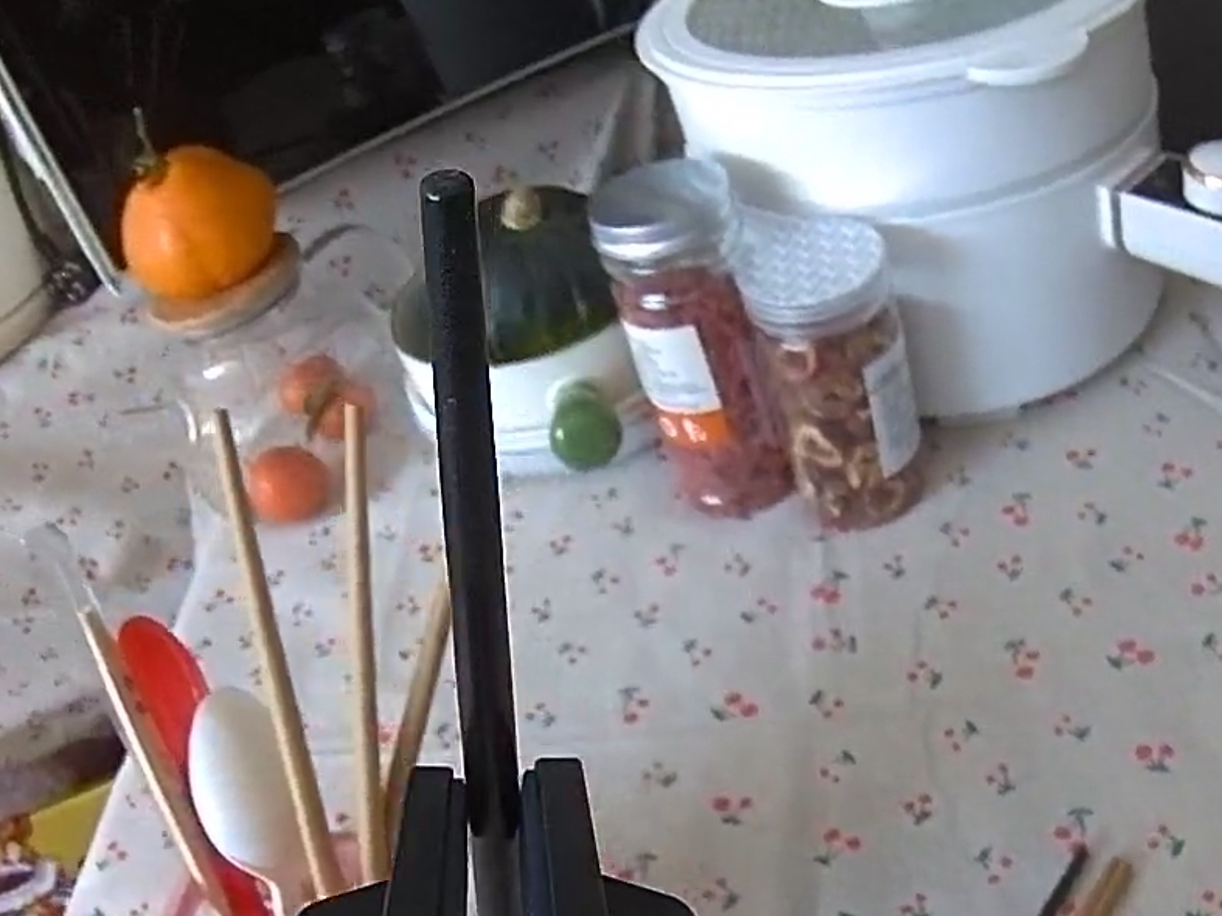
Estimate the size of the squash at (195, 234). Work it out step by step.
Physical span ≈ 7.8 cm
Edges: (183, 300), (212, 147)
Apparent span = √((212 - 183)² + (300 - 147)²) = 156 px
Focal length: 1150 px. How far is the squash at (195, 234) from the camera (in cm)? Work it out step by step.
Distance from the camera = focal length · physical span / apparent span = 1150 · 7.8 / 156 = 57.5 cm
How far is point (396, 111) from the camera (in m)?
0.681
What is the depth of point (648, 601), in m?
0.485
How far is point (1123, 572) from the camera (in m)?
0.401
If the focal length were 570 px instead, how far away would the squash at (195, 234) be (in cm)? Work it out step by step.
Distance from the camera = focal length · physical span / apparent span = 570 · 7.8 / 156 = 28.5 cm
